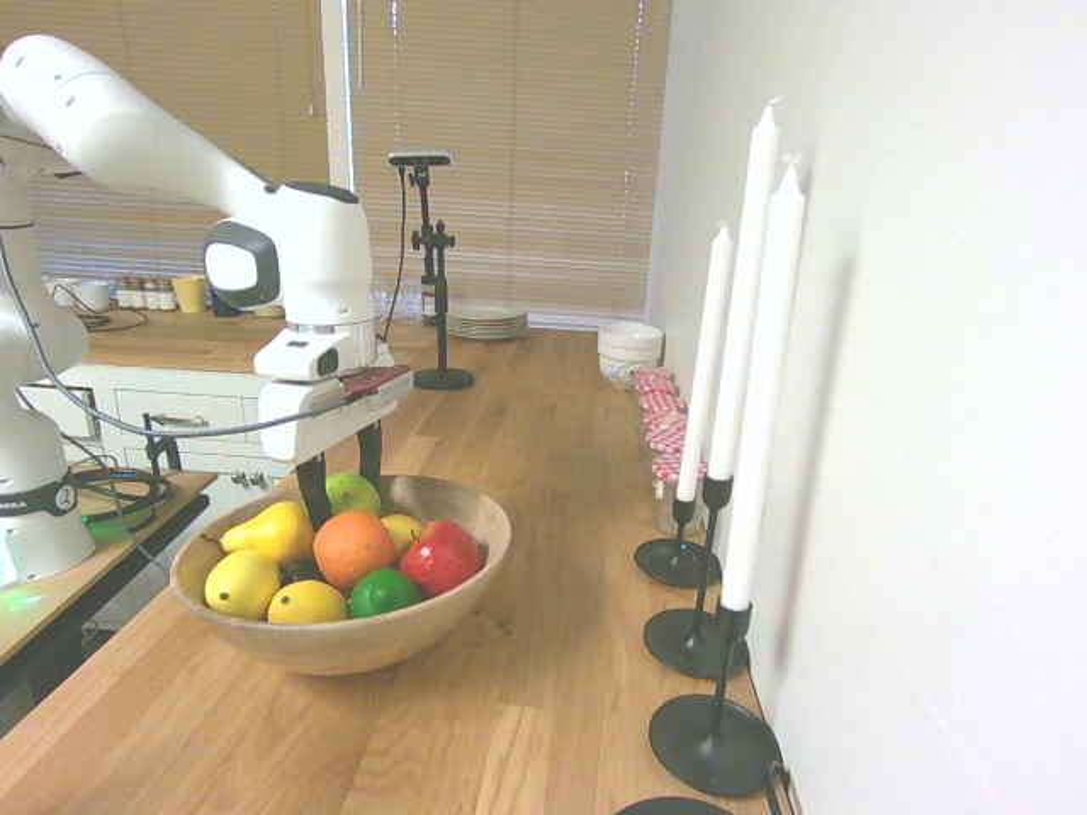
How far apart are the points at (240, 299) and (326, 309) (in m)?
0.096
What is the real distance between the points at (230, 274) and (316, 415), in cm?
16.1
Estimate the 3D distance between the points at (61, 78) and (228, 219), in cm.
23.8
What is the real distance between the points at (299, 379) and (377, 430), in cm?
16.9
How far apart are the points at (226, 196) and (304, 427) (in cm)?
33.5
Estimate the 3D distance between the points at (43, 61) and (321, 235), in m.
0.374
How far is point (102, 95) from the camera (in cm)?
68.1
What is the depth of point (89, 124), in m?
0.674
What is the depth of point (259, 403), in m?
0.610
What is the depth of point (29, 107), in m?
0.686
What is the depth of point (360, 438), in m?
0.751
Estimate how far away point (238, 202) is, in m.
0.769
